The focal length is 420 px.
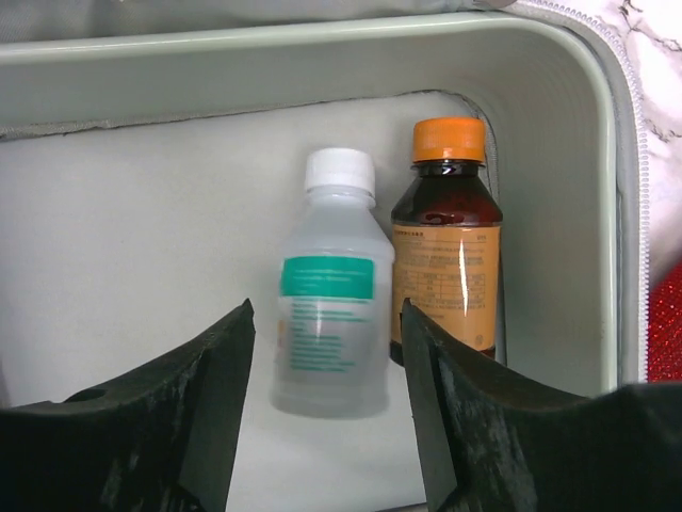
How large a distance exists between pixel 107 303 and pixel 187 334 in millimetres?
37

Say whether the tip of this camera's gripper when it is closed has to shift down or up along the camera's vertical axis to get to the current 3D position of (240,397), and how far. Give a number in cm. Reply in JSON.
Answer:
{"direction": "down", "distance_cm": 2.2}

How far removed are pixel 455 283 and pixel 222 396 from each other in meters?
0.092

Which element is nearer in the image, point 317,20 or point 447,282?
point 317,20

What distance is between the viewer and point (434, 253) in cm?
15.7

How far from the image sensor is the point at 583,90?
126mm

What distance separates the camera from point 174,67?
121 mm

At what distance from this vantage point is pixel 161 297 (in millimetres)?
187

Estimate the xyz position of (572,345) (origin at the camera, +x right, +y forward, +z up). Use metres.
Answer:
(0.083, 0.150, -0.031)

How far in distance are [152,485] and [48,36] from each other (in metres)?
0.109

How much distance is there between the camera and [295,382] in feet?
0.514

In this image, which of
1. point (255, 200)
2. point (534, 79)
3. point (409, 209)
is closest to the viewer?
point (534, 79)

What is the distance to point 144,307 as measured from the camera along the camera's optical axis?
18.7cm

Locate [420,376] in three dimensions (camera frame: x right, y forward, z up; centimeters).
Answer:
(2.0, 11.1, -3.1)

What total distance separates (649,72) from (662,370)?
0.146 metres

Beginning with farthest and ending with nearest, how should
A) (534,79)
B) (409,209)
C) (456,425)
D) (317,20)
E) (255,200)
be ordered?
(255,200)
(409,209)
(534,79)
(317,20)
(456,425)

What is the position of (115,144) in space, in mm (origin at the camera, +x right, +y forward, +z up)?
(-97, 177, 48)

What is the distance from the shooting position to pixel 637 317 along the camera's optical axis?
12.9 cm

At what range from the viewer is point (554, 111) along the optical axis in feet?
0.460

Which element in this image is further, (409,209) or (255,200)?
(255,200)

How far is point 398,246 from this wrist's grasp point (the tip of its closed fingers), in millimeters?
42

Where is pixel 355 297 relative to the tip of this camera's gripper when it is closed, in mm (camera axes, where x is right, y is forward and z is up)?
(10, 4, 5)

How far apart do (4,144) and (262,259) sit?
116 mm

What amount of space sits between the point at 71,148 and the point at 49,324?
0.078 m

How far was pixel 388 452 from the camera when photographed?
209 mm

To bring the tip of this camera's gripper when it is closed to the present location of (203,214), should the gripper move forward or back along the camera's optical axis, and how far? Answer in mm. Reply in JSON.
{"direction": "forward", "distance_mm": 35}
